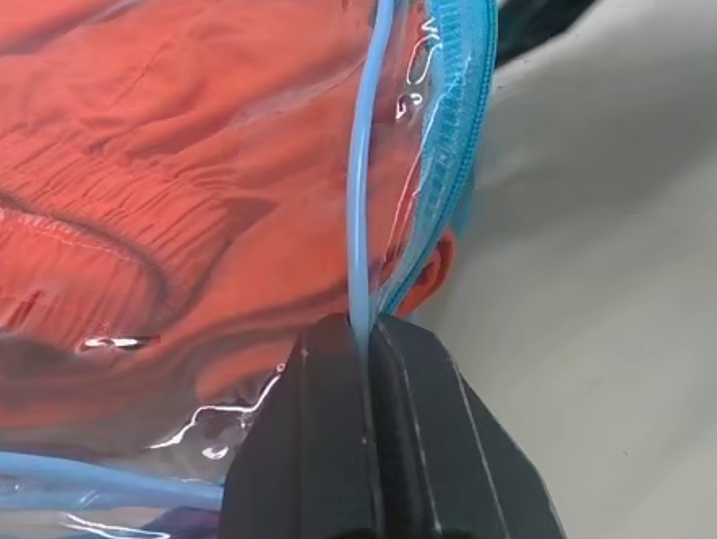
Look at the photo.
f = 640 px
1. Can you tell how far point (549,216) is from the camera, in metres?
0.197 m
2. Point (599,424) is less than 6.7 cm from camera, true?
no
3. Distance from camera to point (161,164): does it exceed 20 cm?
no
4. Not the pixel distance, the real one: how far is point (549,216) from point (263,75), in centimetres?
9.8 cm
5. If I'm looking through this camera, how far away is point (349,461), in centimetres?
6.2 cm
